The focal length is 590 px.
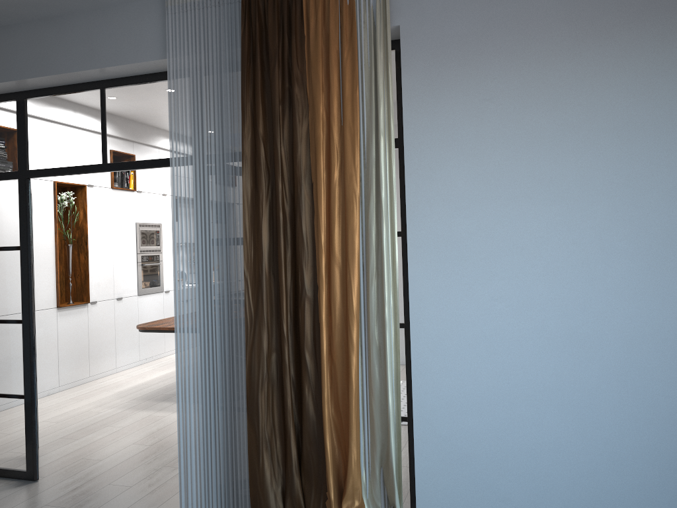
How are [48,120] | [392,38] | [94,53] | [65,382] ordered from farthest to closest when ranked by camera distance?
[65,382] → [48,120] → [94,53] → [392,38]

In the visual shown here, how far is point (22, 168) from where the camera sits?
13.4ft

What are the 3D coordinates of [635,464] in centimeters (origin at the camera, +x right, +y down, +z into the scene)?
(138, 106, 274)

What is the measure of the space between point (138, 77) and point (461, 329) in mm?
2572

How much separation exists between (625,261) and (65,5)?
3.48 m

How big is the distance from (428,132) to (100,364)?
5872 mm

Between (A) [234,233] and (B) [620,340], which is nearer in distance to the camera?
(B) [620,340]

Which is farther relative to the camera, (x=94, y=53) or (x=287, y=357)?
(x=94, y=53)

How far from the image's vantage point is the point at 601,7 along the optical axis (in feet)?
9.12

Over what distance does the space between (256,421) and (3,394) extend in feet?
7.26

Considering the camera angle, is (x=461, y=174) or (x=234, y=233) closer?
(x=461, y=174)

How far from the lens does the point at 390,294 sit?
302cm

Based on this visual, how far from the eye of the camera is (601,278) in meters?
2.78

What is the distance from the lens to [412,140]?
120 inches

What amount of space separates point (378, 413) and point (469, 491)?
597mm

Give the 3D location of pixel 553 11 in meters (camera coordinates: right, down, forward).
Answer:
(1.04, -1.10, 2.84)

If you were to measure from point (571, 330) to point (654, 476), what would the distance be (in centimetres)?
75

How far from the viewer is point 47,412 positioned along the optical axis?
19.0 feet

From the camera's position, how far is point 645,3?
2725 millimetres

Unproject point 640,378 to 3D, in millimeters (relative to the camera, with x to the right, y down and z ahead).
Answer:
(1407, 652, 2732)

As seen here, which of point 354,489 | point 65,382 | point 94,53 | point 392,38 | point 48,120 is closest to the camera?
point 354,489

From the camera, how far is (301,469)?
3.09 meters

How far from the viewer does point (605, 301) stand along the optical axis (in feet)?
9.11
